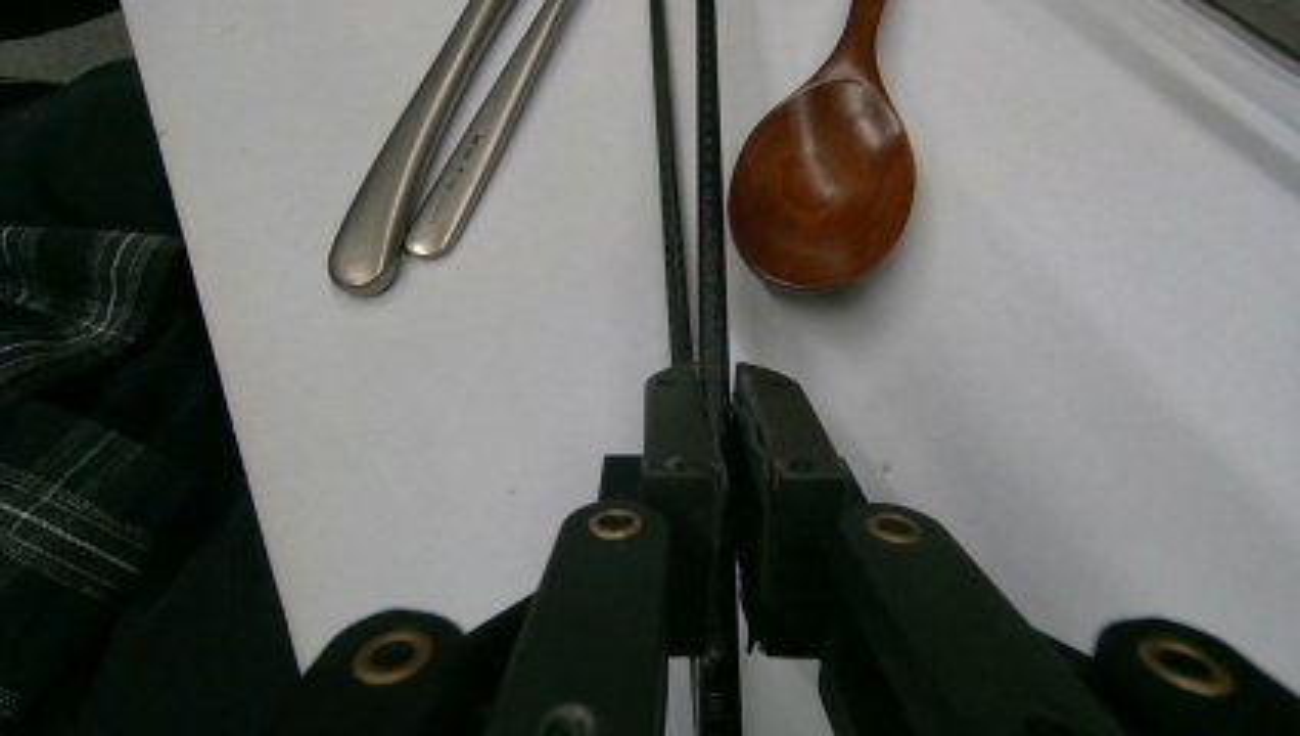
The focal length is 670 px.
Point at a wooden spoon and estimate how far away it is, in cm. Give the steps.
Pixel: (823, 176)
Edge pixels: (780, 106), (908, 206)
Apparent span = sqrt((908 - 780)^2 + (206 - 106)^2) = 162 px
Physical span ≈ 3.8 cm
Depth = focal length * physical span / apparent span = 670 * 3.8 / 162 = 15.7 cm
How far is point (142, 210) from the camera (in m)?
0.280
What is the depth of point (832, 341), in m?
0.146
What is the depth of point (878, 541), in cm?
6.4
